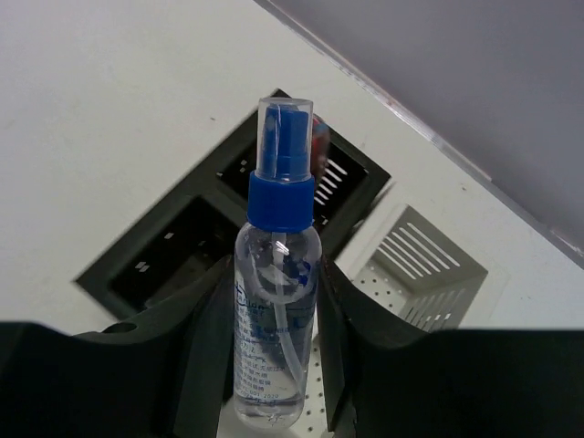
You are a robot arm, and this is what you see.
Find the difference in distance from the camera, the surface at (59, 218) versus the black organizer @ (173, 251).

roughly 6.3 centimetres

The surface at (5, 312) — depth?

roughly 29.7 centimetres

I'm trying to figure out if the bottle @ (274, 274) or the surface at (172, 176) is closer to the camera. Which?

the bottle @ (274, 274)

